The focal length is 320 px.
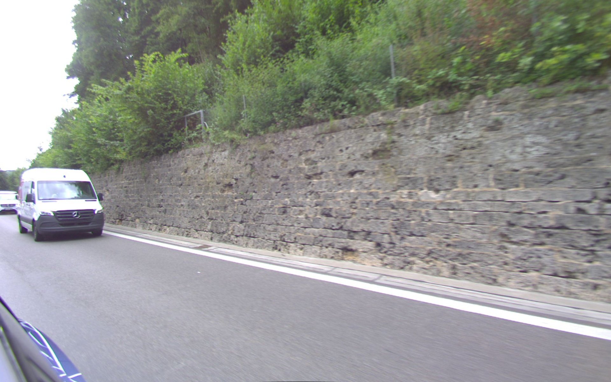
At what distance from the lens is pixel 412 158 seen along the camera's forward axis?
19.8 feet

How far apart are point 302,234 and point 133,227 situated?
32.2 ft

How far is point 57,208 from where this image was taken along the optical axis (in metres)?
12.0

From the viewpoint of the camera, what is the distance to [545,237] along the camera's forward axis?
447 centimetres

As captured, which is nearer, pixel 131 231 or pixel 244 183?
pixel 244 183

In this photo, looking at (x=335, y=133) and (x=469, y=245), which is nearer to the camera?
(x=469, y=245)

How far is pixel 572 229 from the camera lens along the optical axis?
4.30 meters

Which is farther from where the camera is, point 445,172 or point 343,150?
point 343,150

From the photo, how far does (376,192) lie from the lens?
633 centimetres

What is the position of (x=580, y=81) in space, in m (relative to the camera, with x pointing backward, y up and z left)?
(-4.65, 1.54, -4.10)

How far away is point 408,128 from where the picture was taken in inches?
247

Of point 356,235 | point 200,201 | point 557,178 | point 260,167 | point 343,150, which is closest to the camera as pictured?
point 557,178

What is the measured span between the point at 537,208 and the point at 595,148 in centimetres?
105

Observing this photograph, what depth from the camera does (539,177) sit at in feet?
15.4

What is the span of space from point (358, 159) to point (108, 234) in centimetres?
1088

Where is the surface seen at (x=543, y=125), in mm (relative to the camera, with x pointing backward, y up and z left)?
(-4801, 951, -3671)

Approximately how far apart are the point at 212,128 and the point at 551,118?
1080cm

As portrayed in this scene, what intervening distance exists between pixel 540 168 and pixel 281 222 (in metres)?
5.25

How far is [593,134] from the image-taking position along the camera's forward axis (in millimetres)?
4423

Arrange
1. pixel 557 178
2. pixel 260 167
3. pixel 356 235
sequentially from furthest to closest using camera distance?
pixel 260 167, pixel 356 235, pixel 557 178

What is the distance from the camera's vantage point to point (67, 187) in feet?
46.0

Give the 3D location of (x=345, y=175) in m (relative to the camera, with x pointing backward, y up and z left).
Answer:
(-6.96, 0.30, -0.99)

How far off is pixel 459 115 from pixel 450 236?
2.10 m
